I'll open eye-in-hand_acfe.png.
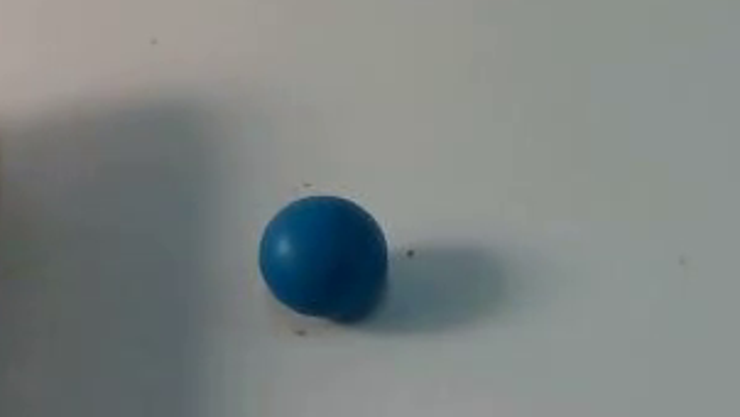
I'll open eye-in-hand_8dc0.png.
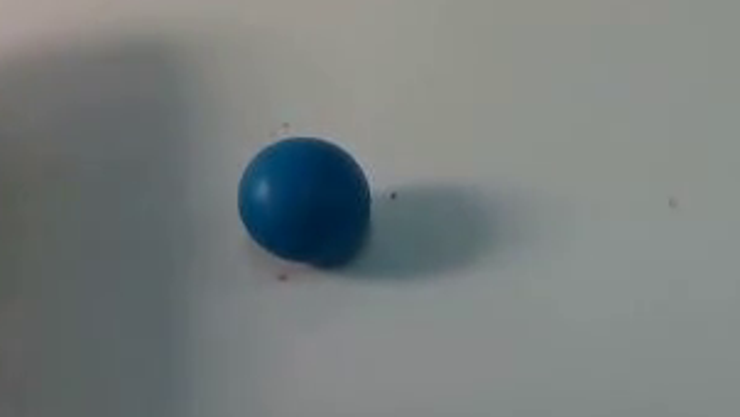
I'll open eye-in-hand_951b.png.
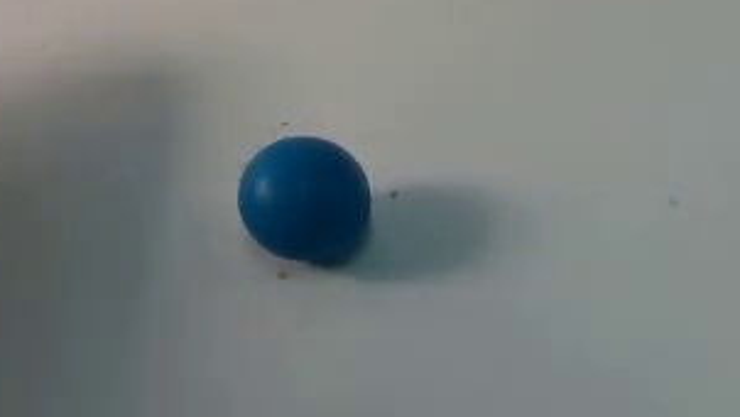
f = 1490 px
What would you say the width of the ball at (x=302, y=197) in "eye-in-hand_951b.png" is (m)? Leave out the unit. 0.043
